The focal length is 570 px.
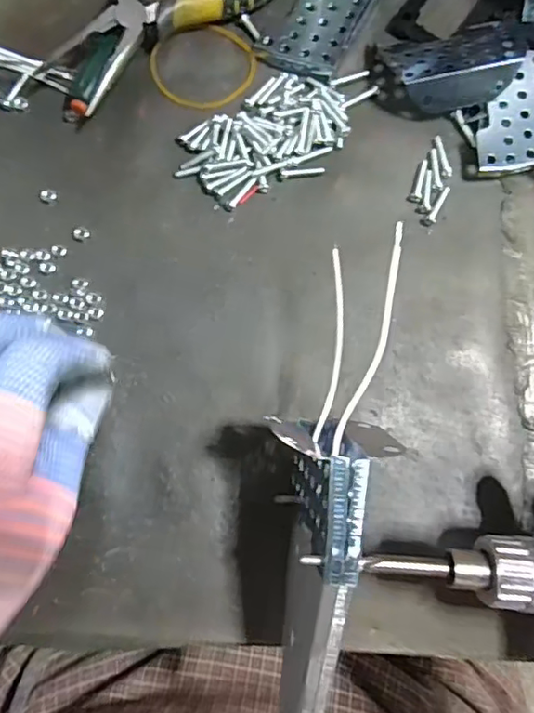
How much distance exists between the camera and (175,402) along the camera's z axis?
0.281 meters

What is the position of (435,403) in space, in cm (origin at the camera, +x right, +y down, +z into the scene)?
(8.3, 2.3, 28.8)

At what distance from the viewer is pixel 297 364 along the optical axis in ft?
0.917

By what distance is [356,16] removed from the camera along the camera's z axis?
30.8 centimetres

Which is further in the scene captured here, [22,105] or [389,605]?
[22,105]

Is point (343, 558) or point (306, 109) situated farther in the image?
point (306, 109)

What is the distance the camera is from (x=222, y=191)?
0.295 meters

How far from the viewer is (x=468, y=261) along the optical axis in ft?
0.978

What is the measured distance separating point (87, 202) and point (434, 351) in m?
0.194

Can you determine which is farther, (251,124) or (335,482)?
(251,124)

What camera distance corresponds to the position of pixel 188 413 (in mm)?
282

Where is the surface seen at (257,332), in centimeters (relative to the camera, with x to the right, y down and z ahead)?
(-0.5, -1.2, 28.6)

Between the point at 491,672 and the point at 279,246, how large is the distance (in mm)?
359

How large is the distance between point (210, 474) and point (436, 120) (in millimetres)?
221

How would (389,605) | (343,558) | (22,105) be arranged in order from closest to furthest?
(343,558)
(389,605)
(22,105)

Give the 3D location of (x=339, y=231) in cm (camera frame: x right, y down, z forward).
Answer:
(3.7, -6.4, 29.3)

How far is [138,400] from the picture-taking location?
0.281 m

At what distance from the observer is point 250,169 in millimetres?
295

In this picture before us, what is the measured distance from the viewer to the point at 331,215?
11.62 inches

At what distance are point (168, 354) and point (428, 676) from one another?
0.303 m

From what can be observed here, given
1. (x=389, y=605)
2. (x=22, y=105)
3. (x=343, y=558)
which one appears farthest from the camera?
(x=22, y=105)

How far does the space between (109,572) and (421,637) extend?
0.478 ft
